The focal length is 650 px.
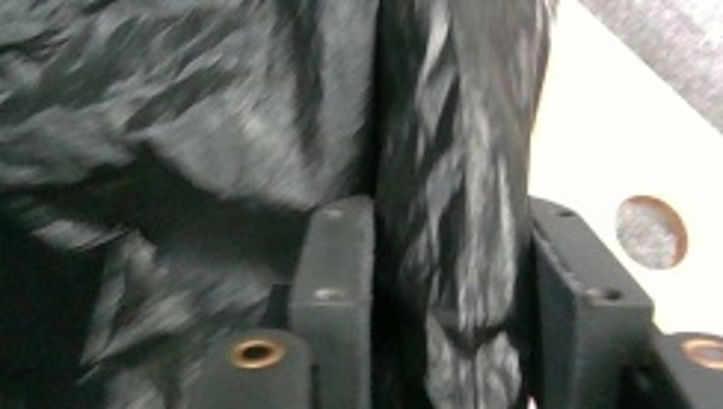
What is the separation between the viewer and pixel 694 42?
1.207 m

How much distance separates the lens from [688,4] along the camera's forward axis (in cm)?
123.4

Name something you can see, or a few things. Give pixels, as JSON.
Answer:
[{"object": "bag", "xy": [125, 51]}]

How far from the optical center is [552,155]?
1.285 ft

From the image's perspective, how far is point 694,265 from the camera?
0.377 meters

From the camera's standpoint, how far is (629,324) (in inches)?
2.82

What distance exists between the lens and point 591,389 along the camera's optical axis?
74mm

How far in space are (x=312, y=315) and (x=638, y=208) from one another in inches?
14.18

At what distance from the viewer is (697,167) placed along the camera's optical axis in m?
0.398

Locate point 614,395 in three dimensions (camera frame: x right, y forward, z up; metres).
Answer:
(0.030, 0.074, -0.022)

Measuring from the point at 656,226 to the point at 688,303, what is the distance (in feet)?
0.161

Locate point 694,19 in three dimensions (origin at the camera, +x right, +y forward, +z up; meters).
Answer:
(0.647, 1.225, 0.359)

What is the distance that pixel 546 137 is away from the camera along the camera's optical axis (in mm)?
395

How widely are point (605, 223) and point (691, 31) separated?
1.027 meters
